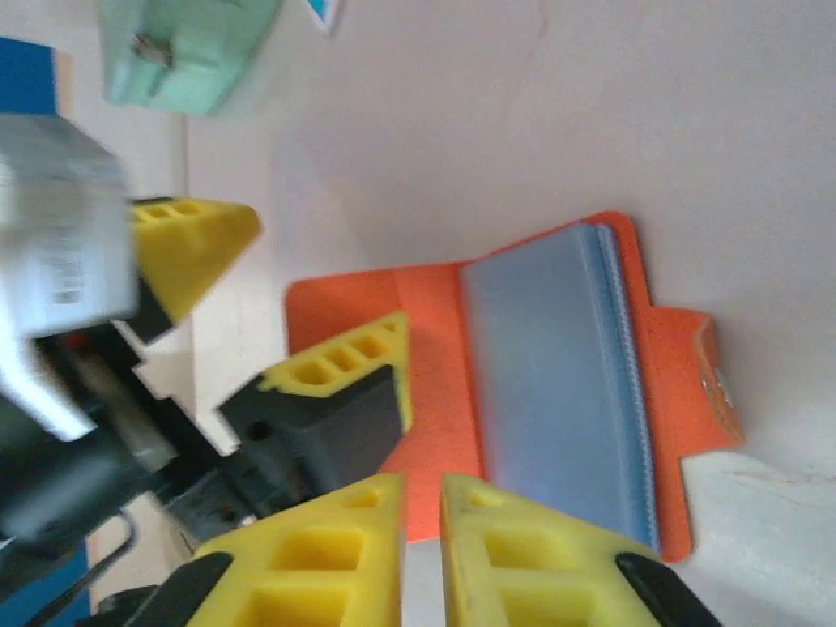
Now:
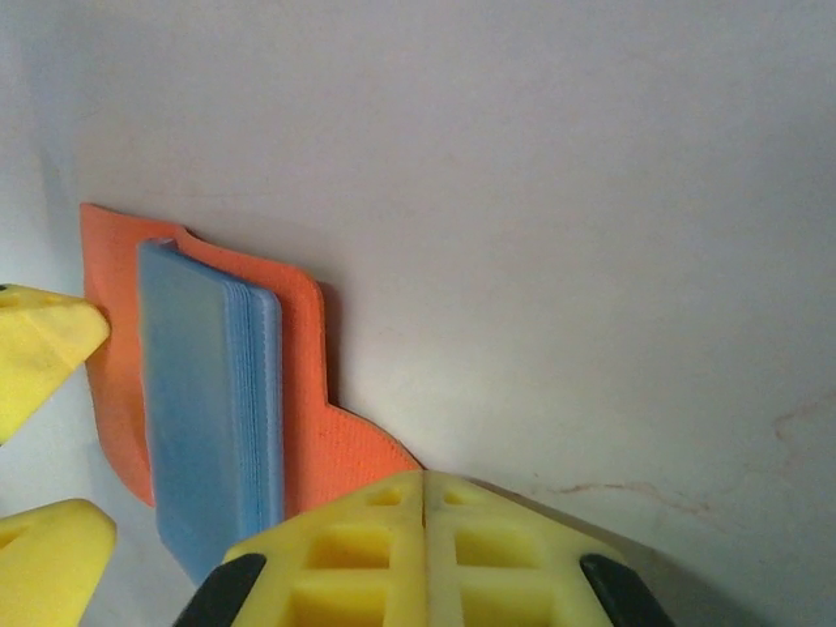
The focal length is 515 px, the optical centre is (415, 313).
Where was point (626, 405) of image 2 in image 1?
out of view
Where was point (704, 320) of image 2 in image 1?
out of view
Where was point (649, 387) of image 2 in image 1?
out of view
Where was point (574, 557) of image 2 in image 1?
on the gripper
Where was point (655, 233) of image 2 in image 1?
out of view
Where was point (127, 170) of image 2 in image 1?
[432, 236]
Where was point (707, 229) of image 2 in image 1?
out of view
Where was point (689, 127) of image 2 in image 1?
out of view
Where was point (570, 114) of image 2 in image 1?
out of view
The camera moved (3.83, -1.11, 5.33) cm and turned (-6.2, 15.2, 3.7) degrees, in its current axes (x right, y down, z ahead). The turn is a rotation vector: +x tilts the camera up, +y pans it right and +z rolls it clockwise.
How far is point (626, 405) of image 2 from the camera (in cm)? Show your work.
Same point in image 1: out of view, so can't triangulate
Depth by eye ≈ 7.4 cm
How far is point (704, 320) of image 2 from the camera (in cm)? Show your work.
Same point in image 1: out of view, so can't triangulate
Depth by eye ≈ 6.6 cm
